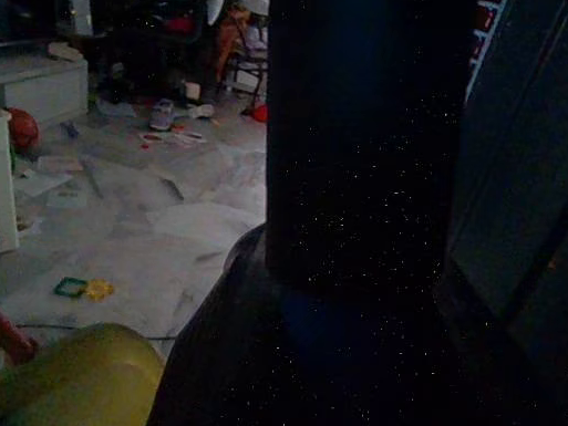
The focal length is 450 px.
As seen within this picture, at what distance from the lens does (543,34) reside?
32.2 centimetres

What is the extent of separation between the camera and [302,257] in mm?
60

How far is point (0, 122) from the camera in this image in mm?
1115

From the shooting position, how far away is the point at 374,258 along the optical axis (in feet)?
0.19

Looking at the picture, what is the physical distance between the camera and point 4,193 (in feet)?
3.94

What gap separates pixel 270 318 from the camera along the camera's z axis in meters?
0.06

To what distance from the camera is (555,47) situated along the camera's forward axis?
1.053 ft

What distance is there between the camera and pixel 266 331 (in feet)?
0.20
